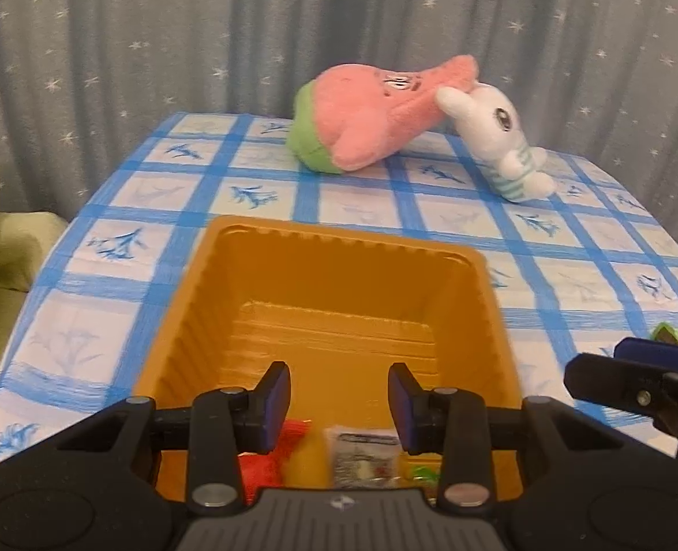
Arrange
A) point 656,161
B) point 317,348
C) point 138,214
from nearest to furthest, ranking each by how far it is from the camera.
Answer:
point 317,348 → point 138,214 → point 656,161

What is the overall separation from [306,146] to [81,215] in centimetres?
27.5

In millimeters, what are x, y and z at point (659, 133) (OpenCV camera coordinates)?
(708, -309, 717)

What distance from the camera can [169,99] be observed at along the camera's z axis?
27.25 inches

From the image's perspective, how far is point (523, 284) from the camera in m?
0.41

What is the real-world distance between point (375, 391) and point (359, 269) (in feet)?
0.31

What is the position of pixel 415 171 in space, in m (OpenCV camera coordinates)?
(0.104, -0.142, 0.573)

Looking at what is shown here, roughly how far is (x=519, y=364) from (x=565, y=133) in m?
0.66

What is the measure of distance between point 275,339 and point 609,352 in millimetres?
307

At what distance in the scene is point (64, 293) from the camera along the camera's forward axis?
0.32 metres

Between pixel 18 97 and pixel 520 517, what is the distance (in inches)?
39.91

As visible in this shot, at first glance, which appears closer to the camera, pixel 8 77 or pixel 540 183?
pixel 540 183

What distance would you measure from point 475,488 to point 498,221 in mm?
479

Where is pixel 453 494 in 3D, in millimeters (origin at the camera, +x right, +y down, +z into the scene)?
(18, 35, 61)

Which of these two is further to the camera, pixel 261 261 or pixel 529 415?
pixel 261 261

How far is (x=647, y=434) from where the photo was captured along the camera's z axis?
0.28 metres

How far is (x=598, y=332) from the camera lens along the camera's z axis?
36.5 centimetres

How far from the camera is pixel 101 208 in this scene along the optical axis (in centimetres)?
42.3

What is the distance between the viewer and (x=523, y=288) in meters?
0.40

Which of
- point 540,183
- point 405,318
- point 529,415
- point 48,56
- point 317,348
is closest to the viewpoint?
point 529,415

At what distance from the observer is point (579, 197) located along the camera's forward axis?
59.1cm

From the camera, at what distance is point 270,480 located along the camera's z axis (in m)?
0.22

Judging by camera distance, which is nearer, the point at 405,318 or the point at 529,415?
the point at 529,415
